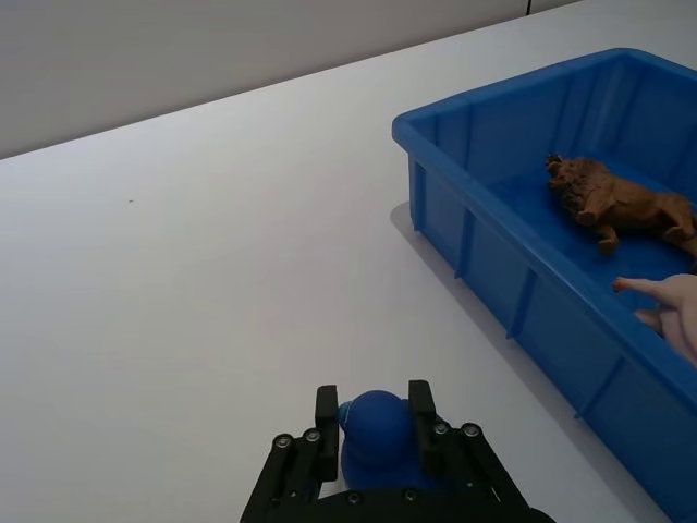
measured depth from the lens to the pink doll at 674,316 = 0.185m
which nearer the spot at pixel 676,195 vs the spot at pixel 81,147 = the spot at pixel 676,195
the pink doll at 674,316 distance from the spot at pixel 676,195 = 0.088m
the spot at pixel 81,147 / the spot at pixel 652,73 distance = 0.444m
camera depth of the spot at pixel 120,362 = 0.216m
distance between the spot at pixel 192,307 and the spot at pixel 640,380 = 0.209m
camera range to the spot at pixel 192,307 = 0.239m
